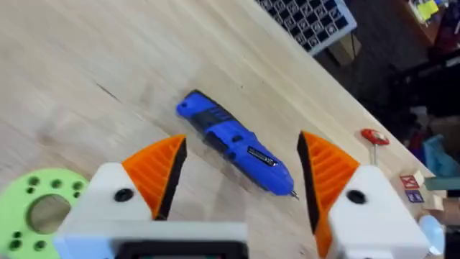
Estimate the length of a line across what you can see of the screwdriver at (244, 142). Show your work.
Physical size ≈ 5.3 cm
Edges: (229, 161), (253, 132)
Apparent size = sqrt((253 - 229)^2 + (161 - 132)^2) = 38 px
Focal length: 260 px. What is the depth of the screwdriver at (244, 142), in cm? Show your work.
Distance from the camera = focal length * physical size / apparent size = 260 * 5.3 / 38 = 36.3 cm
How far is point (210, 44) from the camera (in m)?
0.422
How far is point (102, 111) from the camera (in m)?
0.322
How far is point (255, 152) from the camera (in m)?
0.363
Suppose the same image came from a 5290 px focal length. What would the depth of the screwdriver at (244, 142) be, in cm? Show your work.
Distance from the camera = focal length * physical size / apparent size = 5290 * 5.3 / 38 = 737.8 cm
